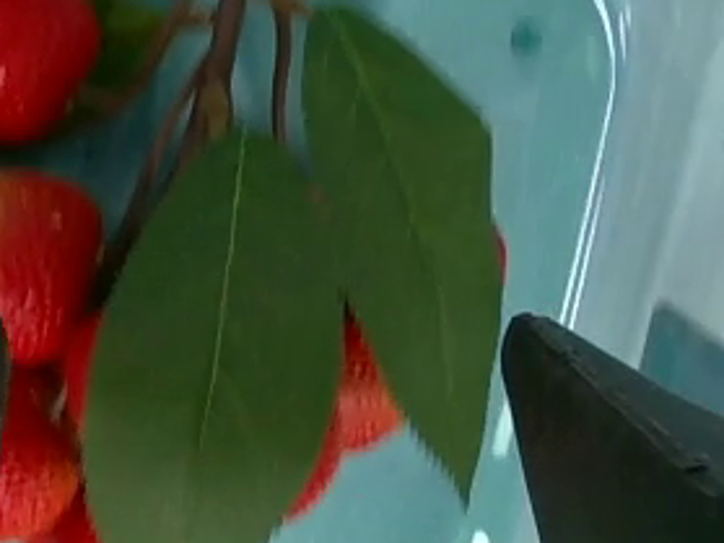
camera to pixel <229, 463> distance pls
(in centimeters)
~15.9 cm.
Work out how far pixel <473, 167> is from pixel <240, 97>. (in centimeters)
~7.7 cm.
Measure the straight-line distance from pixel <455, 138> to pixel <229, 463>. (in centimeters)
~7.0 cm.
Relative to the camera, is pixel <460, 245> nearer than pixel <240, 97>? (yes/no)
Yes.
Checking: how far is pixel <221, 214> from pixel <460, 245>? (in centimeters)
~4.3 cm.
